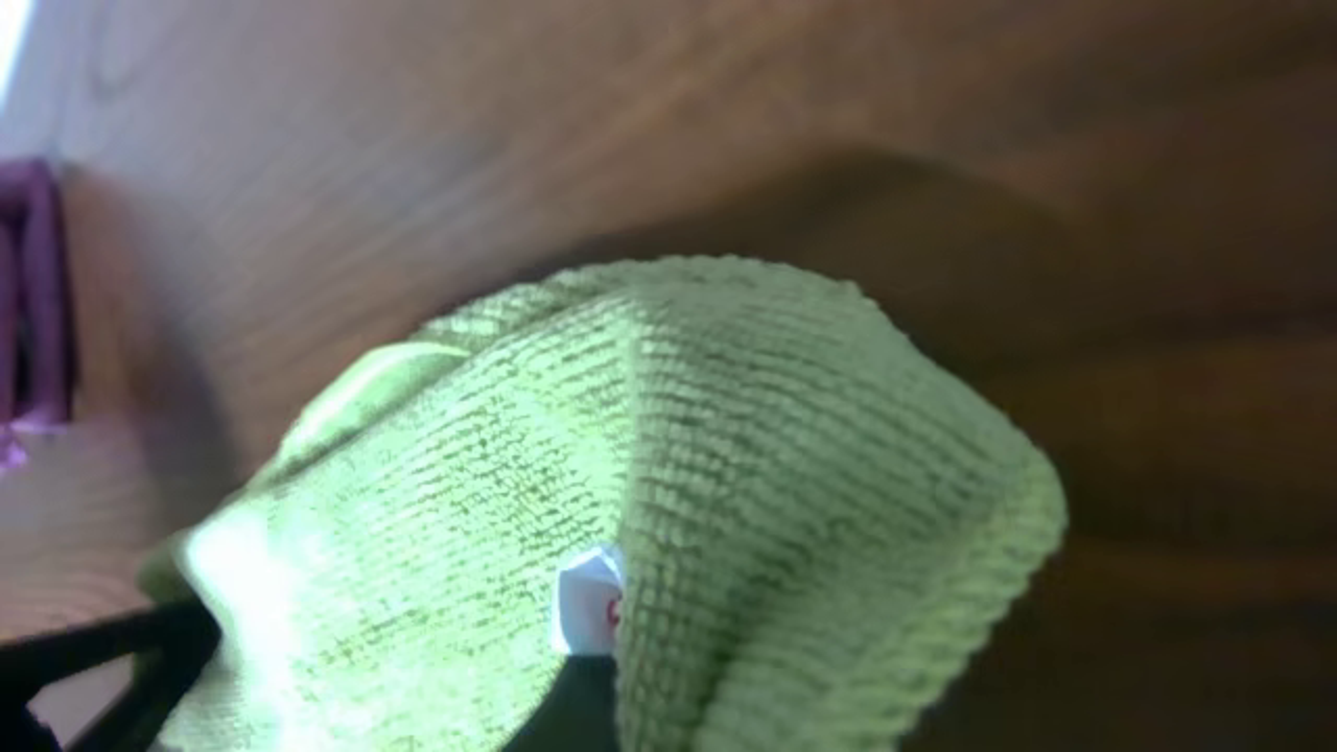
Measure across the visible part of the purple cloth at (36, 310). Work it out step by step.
Physical size: about 14.0 cm
Endpoints: (36, 161), (36, 429)
Apparent size = 429 - 161 = 268 px
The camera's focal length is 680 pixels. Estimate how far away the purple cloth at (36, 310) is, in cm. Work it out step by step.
Depth = focal length * physical size / apparent size = 680 * 14.0 / 268 = 35.5 cm
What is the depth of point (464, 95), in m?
0.134
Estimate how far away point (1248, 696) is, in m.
0.064
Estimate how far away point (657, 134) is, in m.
0.105
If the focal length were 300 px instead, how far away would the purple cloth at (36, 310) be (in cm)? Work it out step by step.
Depth = focal length * physical size / apparent size = 300 * 14.0 / 268 = 15.7 cm
